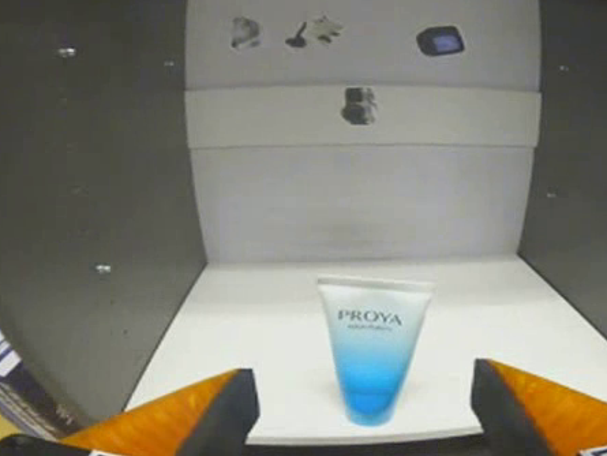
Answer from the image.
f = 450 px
What's the distance from my viewpoint to the cabinet near <79, 127> in millimeters? Tell me briefly. -> Around 247 mm.
please estimate depth for the spot at pixel <3, 49>
Measure in millimeters. Tell me briefly. -> It's roughly 161 mm from the lens.
closer one? the spot at pixel <160, 18> / the spot at pixel <179, 101>
Tell me briefly. -> The spot at pixel <160, 18>, I think.
Which one is deeper in the image, the spot at pixel <49, 321> or the white shelf floor near <514, 317>? Tell me briefly. -> Looks like the white shelf floor near <514, 317>.
Is the separation between the spot at pixel <47, 243> and the camera under 100 mm? -> No.
What is the Euclidean distance between the cabinet near <79, 127> and the spot at pixel <3, 49> in millimeters? Tell me briefly. -> Close to 90 mm.
